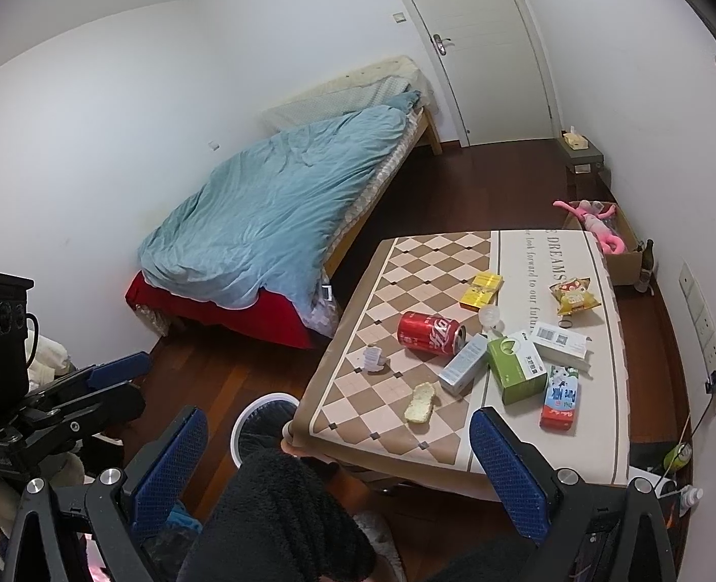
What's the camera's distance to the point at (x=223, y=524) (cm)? 30.5 cm
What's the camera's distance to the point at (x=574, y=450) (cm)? 31.5 cm
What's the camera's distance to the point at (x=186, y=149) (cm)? 203.5 cm
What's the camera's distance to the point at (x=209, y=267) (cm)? 105.8 cm
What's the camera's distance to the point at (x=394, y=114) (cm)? 167.7 cm
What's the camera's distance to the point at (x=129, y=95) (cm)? 152.1 cm
